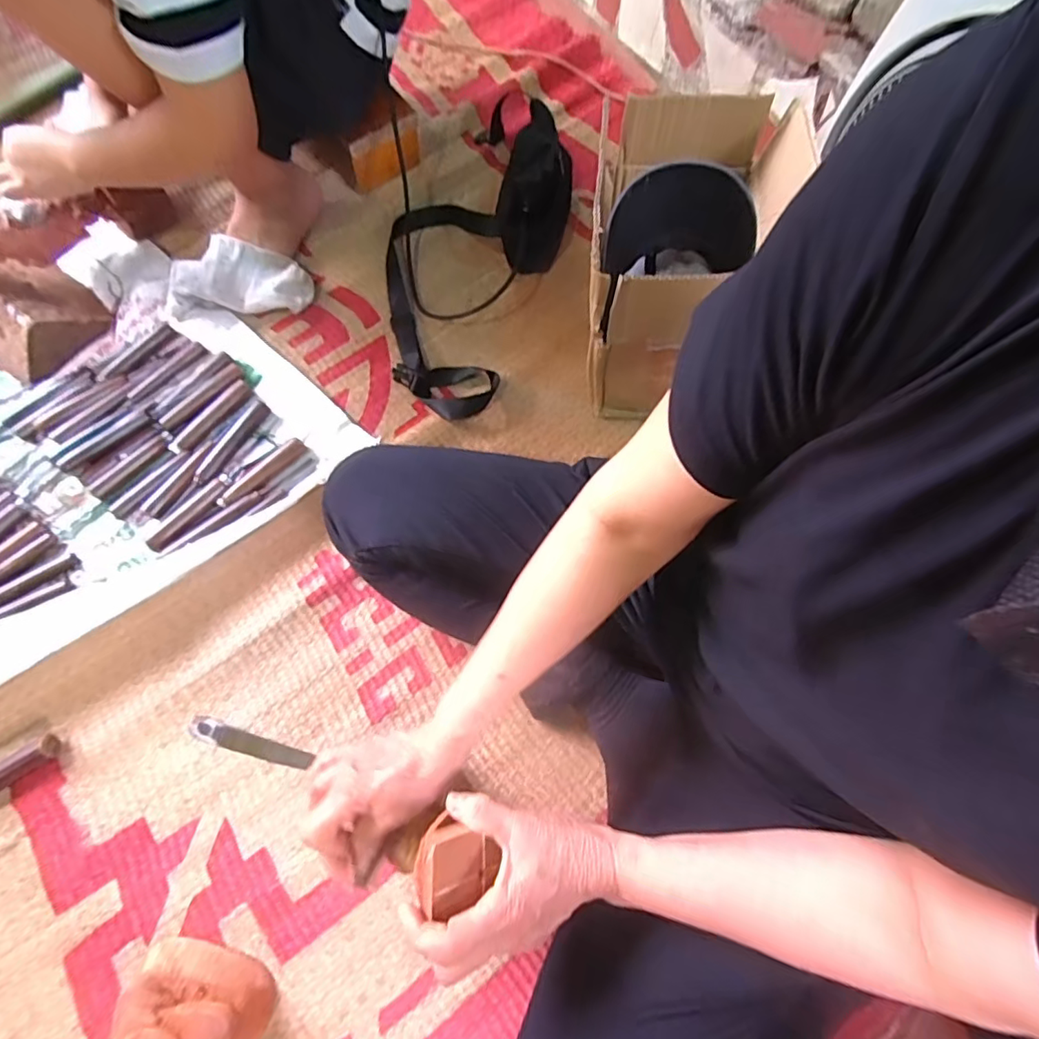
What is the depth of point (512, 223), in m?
0.641
